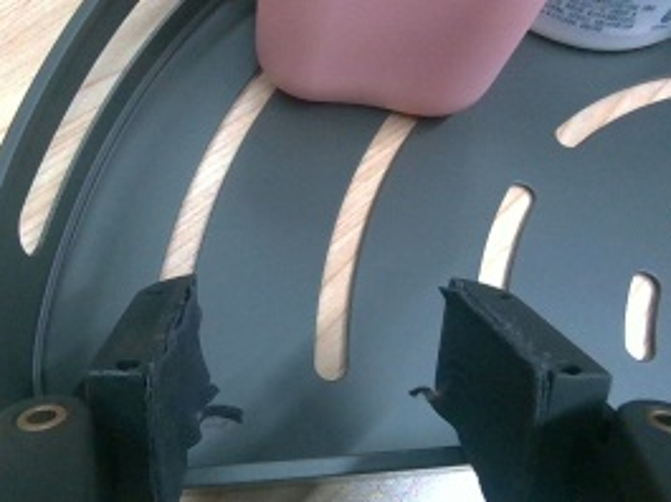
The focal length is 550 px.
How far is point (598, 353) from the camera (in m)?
0.140
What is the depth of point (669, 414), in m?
0.066
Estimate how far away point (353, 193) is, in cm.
15.1
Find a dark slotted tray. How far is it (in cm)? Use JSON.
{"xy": [41, 302], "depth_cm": 12.9}
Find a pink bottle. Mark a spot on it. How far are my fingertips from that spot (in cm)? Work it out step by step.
Where the fingertips would meet: at (318, 341), depth: about 11.4 cm
Pink bottle: at (406, 57), depth: about 13.7 cm
Ahead = object depth - fingertip depth = 13.7 - 11.4 = 2.3 cm
Right of the fingertips: about 2.4 cm
Down from the fingertips: about -6.9 cm
Distance = sqrt(ahead^2 + right^2 + down^2) = sqrt(2.3^2 + 2.4^2 + (-6.9)^2) = 7.7 cm
